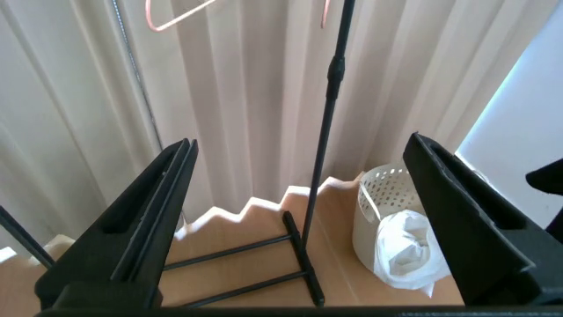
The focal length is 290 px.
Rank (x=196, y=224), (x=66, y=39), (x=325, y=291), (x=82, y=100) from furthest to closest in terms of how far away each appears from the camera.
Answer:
1. (x=196, y=224)
2. (x=325, y=291)
3. (x=82, y=100)
4. (x=66, y=39)

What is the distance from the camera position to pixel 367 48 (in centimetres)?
92.6

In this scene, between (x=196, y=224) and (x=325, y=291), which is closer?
(x=325, y=291)

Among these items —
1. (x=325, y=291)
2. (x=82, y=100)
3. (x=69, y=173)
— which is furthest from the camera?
(x=325, y=291)

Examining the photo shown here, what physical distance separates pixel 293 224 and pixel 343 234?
0.224 metres

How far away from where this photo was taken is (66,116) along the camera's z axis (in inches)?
29.61

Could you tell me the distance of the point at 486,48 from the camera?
1.068 m

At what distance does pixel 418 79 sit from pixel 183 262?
3.748ft

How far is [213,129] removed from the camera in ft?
3.117

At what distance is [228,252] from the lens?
3.819 feet

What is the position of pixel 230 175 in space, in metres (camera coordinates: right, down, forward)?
(-0.190, 0.065, 1.102)

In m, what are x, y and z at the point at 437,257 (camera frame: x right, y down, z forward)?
(0.451, 0.283, 0.823)

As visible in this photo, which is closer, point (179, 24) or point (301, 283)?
point (179, 24)

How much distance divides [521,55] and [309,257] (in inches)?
45.54

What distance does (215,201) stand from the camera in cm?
124.9

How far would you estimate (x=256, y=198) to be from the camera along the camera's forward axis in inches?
53.05

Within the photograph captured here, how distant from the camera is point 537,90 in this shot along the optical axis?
111.9cm

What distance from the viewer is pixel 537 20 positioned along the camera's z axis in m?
1.030

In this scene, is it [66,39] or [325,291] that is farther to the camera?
[325,291]

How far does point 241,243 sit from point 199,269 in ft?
0.635

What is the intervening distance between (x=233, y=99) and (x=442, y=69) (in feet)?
2.595

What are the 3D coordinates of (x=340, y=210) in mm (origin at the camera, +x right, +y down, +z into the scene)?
(286, 241, 1358)

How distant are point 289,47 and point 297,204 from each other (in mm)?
749
